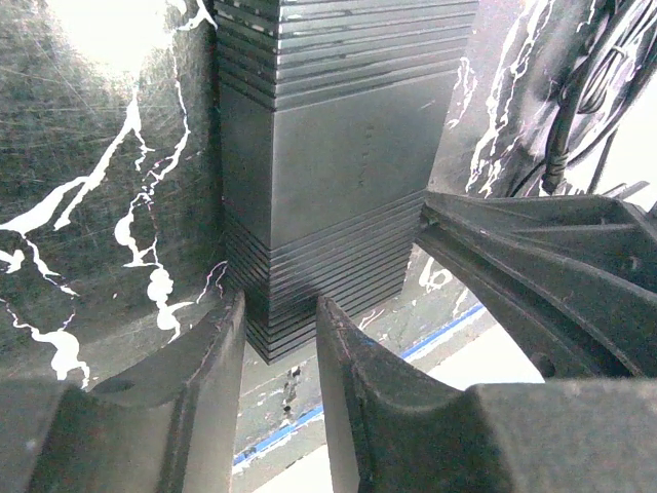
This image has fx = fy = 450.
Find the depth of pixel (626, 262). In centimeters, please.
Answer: The estimated depth of pixel (626, 262) from the camera is 16.9 cm.
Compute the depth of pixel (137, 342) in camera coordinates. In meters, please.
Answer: Pixel (137, 342) sits 0.145 m from the camera.
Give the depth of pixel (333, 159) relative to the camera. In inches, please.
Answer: The distance from the camera to pixel (333, 159) is 4.5 in.
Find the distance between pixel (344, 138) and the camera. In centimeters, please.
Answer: From the viewpoint of this photo, pixel (344, 138) is 11.3 cm away.
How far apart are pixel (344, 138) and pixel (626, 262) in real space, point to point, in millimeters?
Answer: Between pixel (344, 138) and pixel (626, 262), the distance is 122 mm.
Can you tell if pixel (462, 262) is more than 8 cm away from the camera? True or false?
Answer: true
